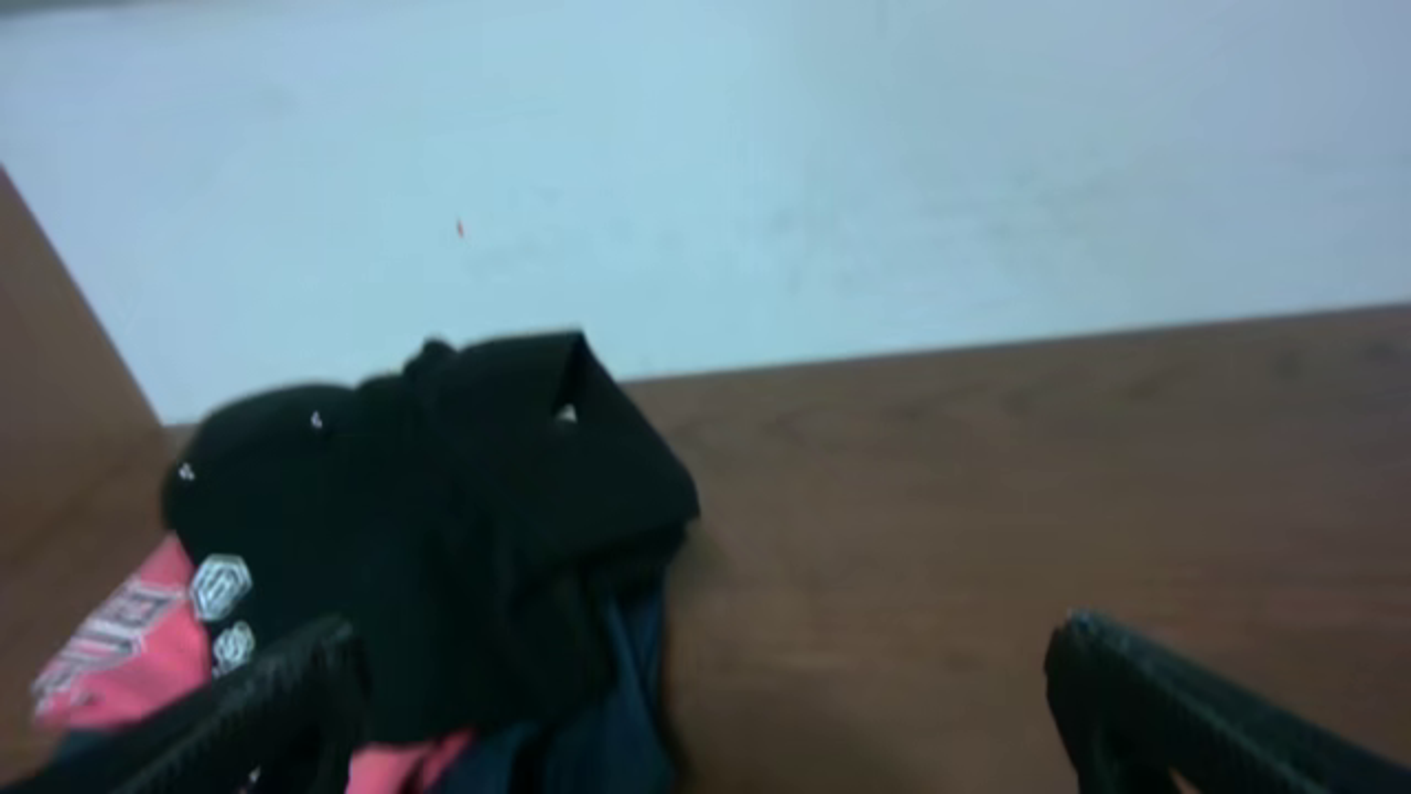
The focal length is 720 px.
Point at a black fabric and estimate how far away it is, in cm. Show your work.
Location: (444, 514)
Endpoints: (233, 611), (684, 472)
Size in the image = √((684 − 233)² + (611 − 472)²) = 472 px
Physical size ≈ 19.6 cm
Depth = focal length × physical size / size in the image = 720 × 19.6 / 472 = 29.9 cm
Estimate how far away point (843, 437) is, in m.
0.585
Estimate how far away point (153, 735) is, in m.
0.062
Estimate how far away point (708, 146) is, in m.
0.579
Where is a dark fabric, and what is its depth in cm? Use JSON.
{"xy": [600, 753], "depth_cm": 30.4}
